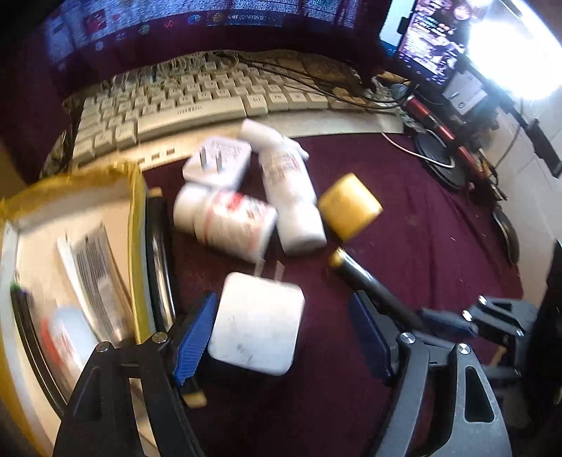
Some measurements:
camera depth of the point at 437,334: 127 mm
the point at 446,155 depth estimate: 236 mm
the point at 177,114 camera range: 157 mm
